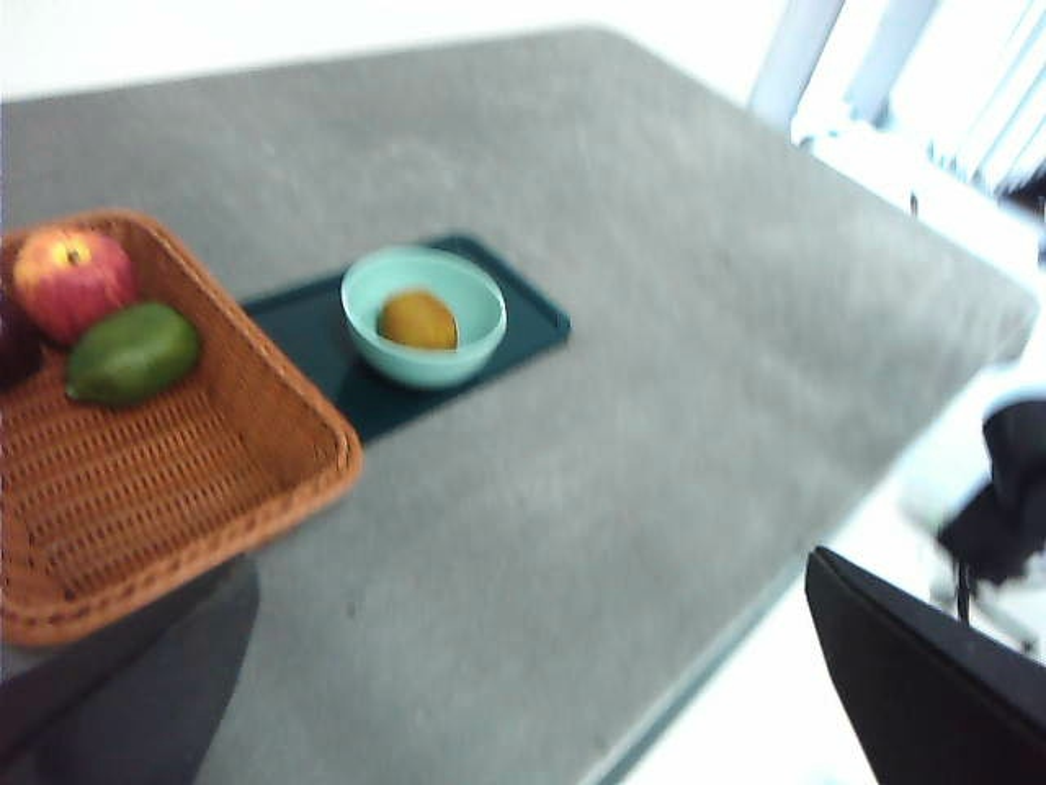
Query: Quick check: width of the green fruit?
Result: 5.4 centimetres
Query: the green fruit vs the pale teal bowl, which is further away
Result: The pale teal bowl
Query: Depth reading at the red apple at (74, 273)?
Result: 46.0 centimetres
